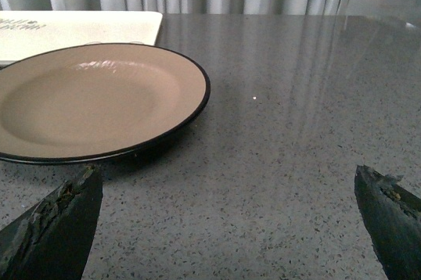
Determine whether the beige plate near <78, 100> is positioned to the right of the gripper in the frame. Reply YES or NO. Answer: NO
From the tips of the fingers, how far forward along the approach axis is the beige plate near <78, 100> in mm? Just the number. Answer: 205
